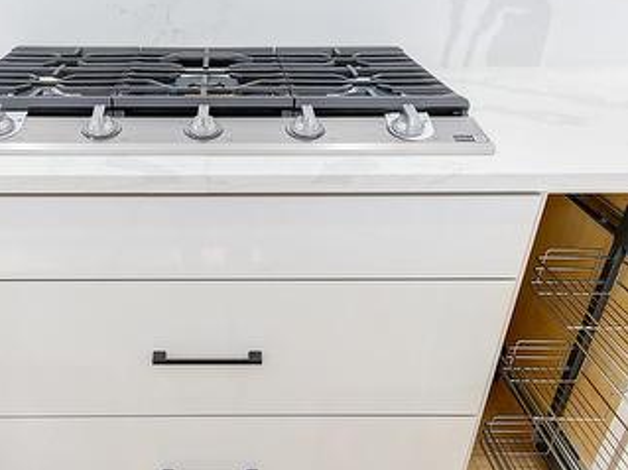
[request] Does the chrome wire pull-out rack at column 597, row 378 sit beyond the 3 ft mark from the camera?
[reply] yes
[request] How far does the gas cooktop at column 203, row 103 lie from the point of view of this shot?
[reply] 3.7 ft
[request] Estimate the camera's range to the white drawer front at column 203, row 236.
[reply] 3.6 ft
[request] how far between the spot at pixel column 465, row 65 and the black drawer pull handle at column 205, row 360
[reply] 2.6 ft
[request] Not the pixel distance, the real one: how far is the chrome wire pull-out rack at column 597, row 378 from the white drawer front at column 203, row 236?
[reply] 2.5 ft
